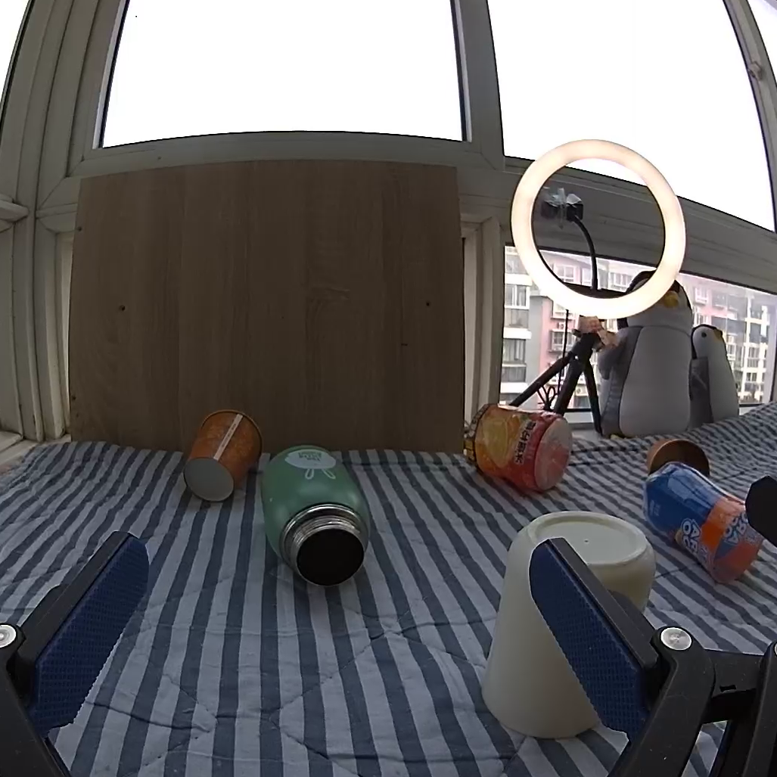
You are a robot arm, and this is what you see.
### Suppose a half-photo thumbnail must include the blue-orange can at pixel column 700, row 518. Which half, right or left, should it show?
right

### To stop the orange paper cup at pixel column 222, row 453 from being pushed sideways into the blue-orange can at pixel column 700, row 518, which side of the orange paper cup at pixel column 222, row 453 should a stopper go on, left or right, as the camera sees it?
right

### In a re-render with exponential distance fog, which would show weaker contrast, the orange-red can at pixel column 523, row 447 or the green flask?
the orange-red can

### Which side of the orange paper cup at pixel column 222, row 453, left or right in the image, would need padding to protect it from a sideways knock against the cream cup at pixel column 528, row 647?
right

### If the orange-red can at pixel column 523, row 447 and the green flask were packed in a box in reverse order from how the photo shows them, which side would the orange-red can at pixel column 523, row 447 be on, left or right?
left

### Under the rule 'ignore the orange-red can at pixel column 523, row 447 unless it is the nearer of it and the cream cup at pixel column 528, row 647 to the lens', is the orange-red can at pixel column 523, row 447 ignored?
yes

